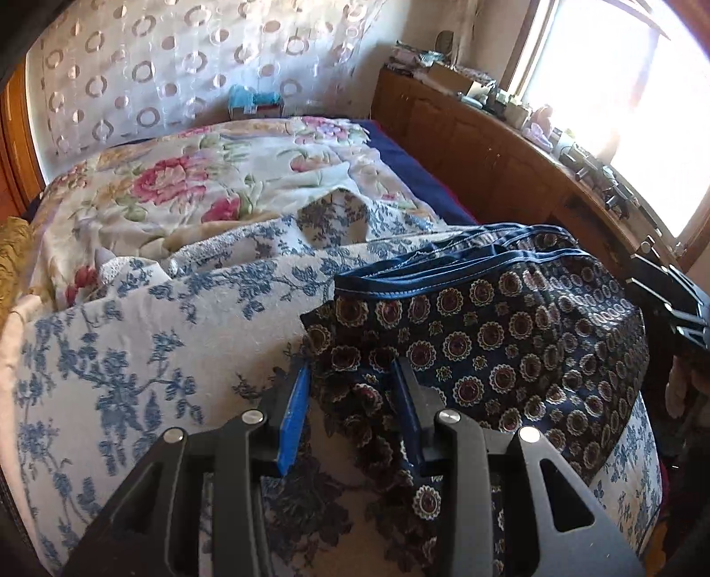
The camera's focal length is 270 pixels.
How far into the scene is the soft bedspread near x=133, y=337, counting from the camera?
11 cm
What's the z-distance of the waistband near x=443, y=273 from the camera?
13 cm
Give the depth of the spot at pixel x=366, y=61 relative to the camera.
135 cm
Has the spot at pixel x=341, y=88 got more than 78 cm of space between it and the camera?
yes
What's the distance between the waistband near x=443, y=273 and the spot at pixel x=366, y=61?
199 cm
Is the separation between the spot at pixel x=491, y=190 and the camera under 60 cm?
no
